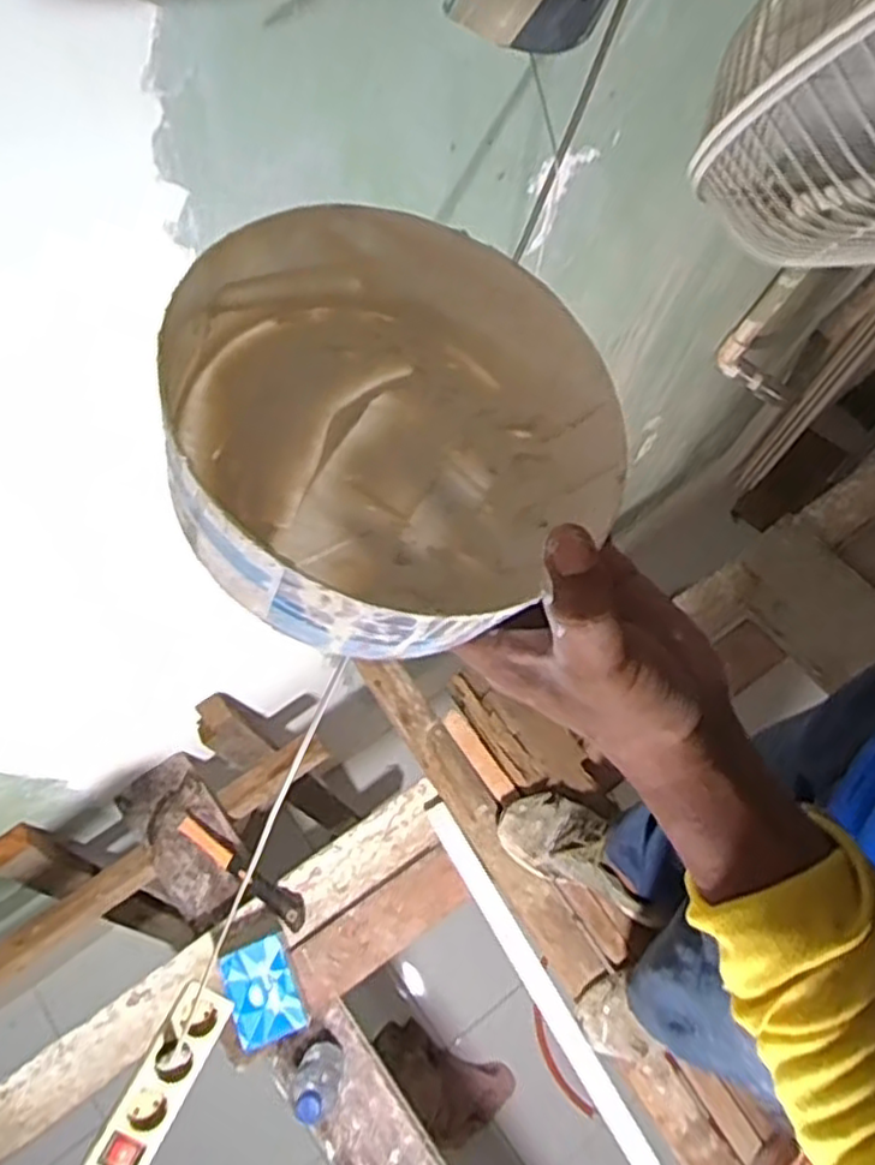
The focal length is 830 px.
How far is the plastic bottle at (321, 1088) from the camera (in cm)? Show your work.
Endpoints: (328, 1040), (306, 1126)
Actual span ≈ 12.4 cm
Apparent span = √((328 - 306)² + (1126 - 1040)²) = 89 px
Depth = focal length · actual span / apparent span = 830 · 12.4 / 89 = 115.6 cm
